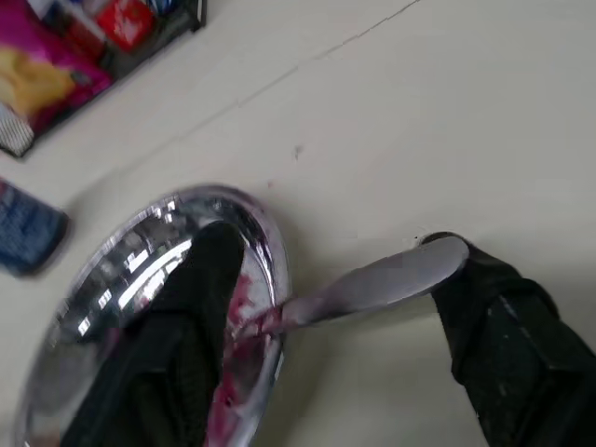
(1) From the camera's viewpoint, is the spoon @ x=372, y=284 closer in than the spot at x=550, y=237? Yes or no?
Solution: yes
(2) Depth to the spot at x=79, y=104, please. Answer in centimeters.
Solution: Estimated at 43.7 centimeters.
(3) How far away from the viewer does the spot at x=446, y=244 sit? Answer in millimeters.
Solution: I'd say 77 millimeters.
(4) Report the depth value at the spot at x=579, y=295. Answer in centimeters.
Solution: It's 9.6 centimeters away.
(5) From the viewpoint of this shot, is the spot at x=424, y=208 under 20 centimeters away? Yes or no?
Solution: yes
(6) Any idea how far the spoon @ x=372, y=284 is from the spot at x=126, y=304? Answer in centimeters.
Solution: Close to 16.7 centimeters.
